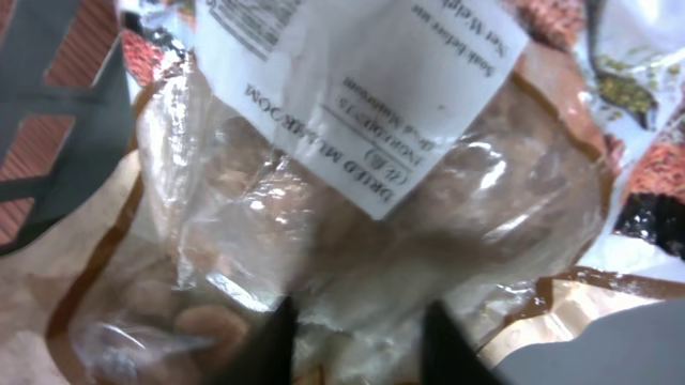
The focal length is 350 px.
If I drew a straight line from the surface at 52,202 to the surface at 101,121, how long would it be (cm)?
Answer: 4 centimetres
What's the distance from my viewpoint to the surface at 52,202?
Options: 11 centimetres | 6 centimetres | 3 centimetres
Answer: 11 centimetres
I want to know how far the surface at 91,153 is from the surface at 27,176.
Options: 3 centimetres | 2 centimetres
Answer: 2 centimetres
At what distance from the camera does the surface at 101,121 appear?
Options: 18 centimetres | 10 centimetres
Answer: 10 centimetres
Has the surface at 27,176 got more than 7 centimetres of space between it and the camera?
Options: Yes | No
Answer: Yes
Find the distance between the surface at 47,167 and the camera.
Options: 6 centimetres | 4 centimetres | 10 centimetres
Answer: 10 centimetres
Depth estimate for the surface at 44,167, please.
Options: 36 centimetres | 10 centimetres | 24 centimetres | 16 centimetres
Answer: 10 centimetres
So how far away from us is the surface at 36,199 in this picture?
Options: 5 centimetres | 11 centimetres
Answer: 11 centimetres
